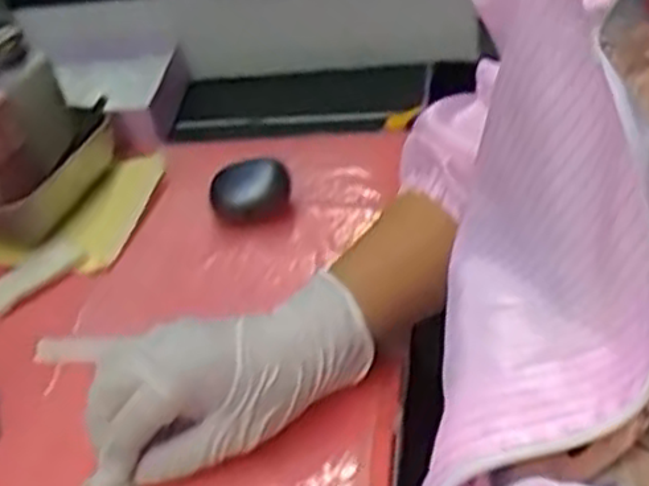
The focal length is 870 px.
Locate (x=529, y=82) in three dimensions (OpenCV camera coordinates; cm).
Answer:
(7.0, -5.5, 29.9)

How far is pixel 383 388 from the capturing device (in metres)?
0.472

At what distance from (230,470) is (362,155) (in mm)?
302

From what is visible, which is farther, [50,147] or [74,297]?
[50,147]

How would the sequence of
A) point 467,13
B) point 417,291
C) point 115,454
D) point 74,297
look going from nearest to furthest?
point 115,454
point 417,291
point 74,297
point 467,13

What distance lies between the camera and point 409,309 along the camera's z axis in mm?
487

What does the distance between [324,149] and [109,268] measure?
18.4 centimetres

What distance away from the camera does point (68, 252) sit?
58.6 cm

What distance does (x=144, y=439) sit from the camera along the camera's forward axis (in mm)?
429

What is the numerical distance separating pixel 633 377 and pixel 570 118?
88 mm

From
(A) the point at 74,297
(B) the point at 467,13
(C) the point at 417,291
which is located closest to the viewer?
(C) the point at 417,291

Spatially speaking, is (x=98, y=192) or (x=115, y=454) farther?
(x=98, y=192)

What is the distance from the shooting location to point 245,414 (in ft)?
1.400

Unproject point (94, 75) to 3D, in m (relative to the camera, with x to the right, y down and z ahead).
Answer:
(-0.179, -0.130, 0.678)

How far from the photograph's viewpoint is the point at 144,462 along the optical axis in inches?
17.01

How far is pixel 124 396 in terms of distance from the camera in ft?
1.410

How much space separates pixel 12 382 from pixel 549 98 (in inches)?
14.04

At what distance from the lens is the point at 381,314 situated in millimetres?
463

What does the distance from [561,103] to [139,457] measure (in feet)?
0.885

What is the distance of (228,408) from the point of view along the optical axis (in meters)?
0.423

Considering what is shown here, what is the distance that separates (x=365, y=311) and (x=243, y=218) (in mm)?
164

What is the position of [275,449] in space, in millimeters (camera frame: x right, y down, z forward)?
(-25, 105, 444)

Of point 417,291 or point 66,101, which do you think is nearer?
point 417,291
